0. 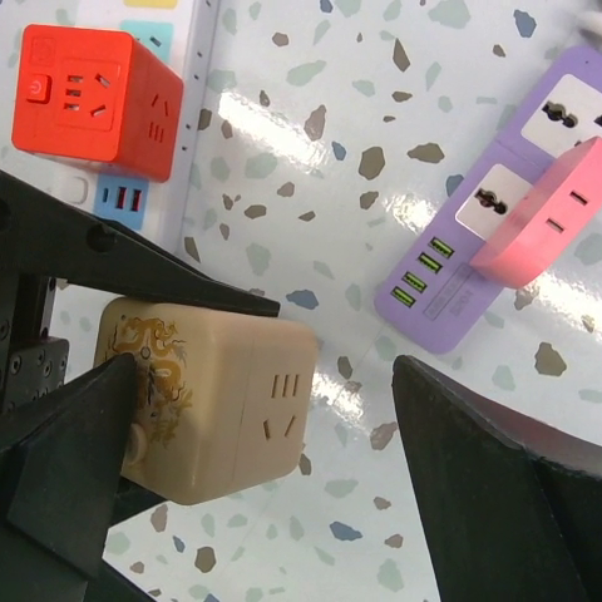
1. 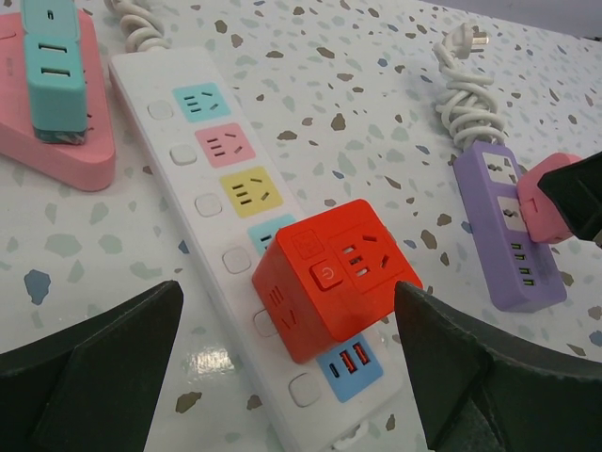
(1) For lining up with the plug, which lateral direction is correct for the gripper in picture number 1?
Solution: right
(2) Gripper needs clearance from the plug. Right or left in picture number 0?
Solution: left
